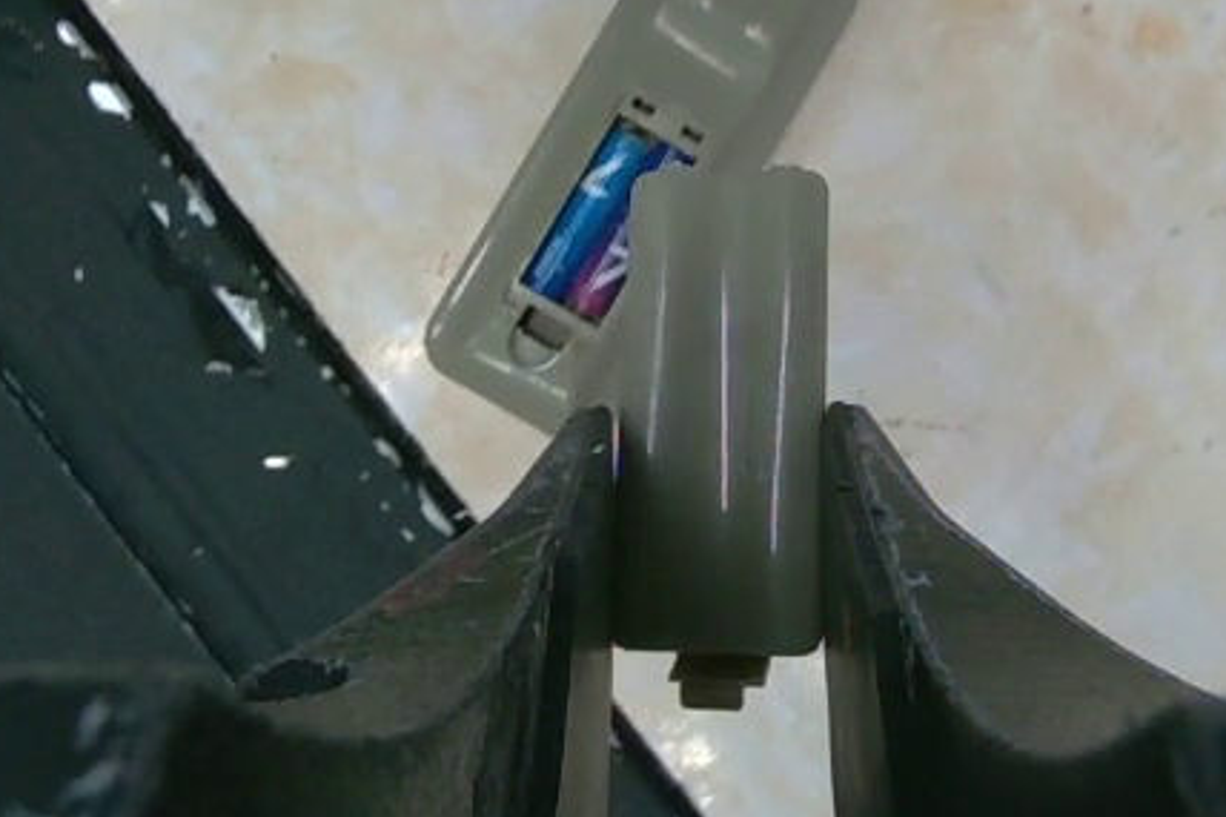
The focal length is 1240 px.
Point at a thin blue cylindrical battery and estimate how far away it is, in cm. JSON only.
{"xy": [554, 273], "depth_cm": 28.4}
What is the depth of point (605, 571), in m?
0.106
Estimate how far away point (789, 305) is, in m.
0.141
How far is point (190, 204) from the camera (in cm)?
29.6
